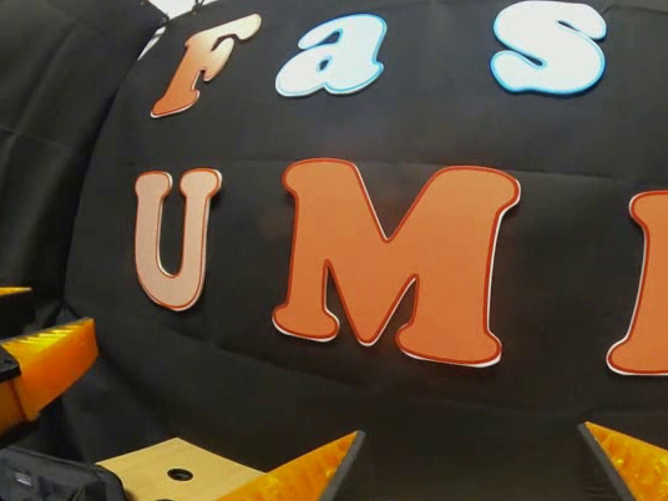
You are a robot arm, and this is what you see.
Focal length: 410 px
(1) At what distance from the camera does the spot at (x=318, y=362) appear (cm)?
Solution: 63.4
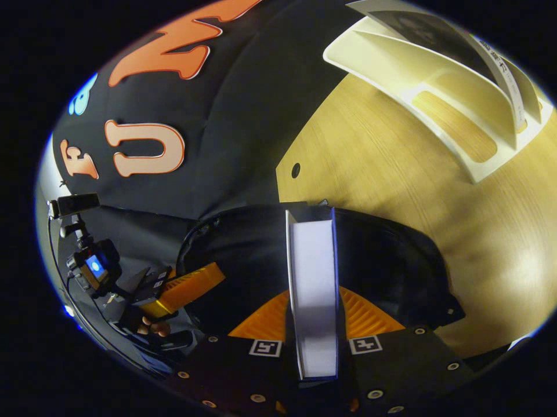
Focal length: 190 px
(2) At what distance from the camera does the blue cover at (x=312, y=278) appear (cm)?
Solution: 11.4
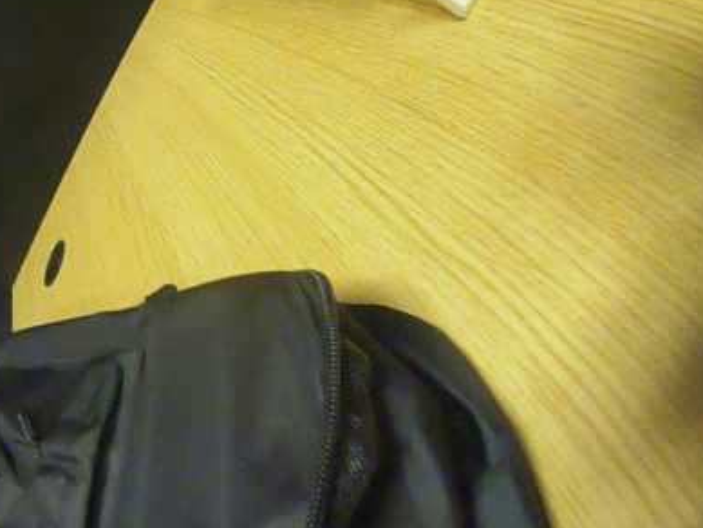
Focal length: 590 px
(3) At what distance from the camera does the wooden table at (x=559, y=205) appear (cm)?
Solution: 19.8
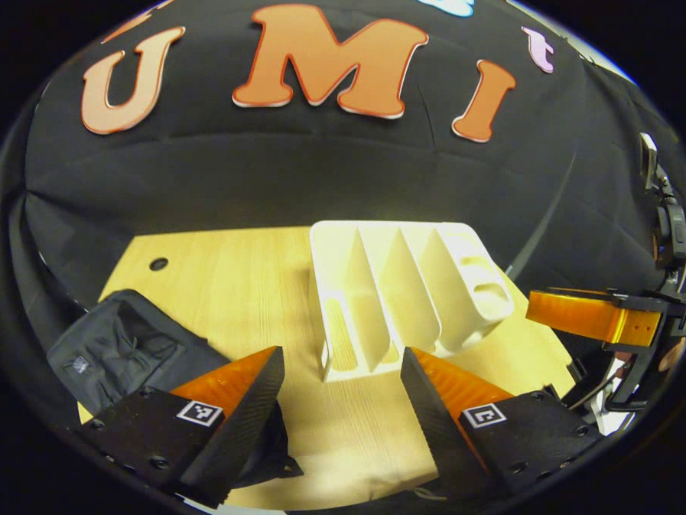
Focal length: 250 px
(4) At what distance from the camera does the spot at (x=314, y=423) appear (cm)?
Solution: 30.1
